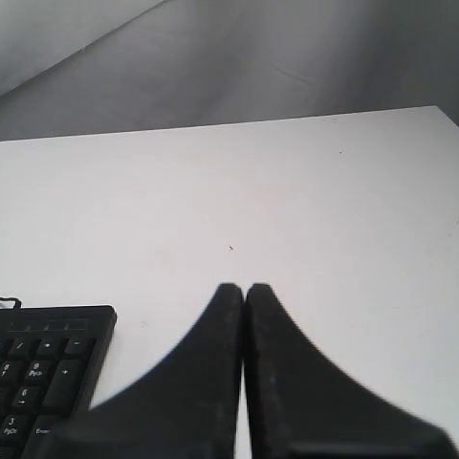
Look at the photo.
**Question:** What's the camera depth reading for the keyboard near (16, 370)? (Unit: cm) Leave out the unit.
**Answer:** 30

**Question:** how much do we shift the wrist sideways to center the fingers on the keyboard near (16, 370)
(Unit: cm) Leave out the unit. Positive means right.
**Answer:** -14

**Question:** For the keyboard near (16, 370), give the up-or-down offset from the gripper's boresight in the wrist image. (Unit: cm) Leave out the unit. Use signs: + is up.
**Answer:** -12

